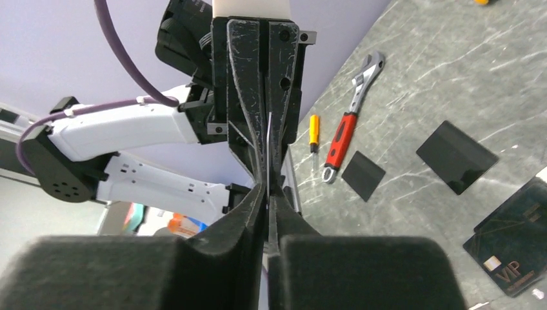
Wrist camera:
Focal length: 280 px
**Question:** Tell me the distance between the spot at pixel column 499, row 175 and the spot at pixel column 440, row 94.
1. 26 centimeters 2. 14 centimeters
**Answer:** 2

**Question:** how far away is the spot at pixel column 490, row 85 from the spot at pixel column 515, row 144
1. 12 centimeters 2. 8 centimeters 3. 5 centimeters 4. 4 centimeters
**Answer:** 2

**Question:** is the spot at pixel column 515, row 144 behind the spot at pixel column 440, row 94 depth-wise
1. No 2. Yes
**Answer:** 1

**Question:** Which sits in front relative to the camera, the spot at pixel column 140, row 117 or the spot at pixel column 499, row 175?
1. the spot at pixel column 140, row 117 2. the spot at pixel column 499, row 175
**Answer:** 2

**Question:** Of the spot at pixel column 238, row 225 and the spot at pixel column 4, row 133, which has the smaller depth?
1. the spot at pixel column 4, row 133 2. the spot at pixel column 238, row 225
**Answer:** 2

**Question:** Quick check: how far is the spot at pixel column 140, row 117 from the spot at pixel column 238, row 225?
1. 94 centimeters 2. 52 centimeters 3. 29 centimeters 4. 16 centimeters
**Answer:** 3

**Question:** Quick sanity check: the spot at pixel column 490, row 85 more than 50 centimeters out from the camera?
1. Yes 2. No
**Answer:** 2

